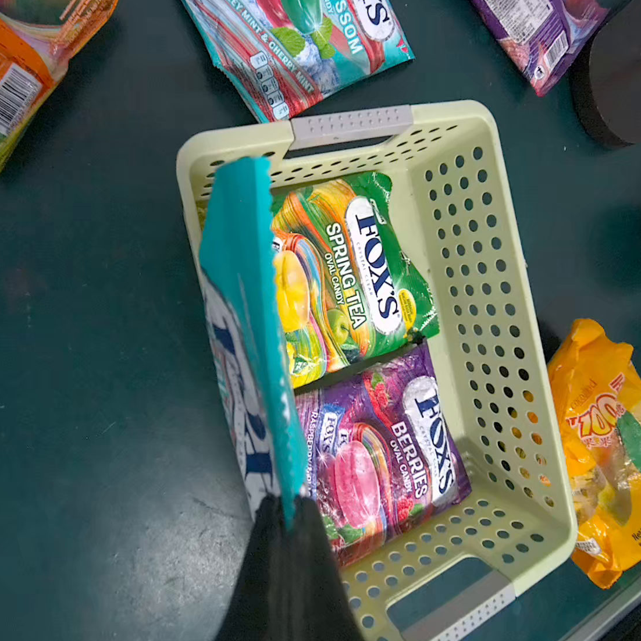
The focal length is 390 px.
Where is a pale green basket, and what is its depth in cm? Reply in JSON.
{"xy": [511, 526], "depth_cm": 28.4}
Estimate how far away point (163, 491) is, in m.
0.25
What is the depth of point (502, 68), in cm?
36.3
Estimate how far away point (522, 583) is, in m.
0.25
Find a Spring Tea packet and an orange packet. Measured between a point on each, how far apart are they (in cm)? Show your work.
Spring Tea packet: at (352, 289), depth ~ 27.7 cm
Orange packet: at (627, 471), depth ~ 32.6 cm
Gap in the image plane ~ 27.7 cm
Depth gap = 32.6 - 27.7 = 4.9 cm
Distance = sqrt(gap in the image plane**2 + depth gap**2) = sqrt(27.7**2 + 4.9**2) = 28.1 cm
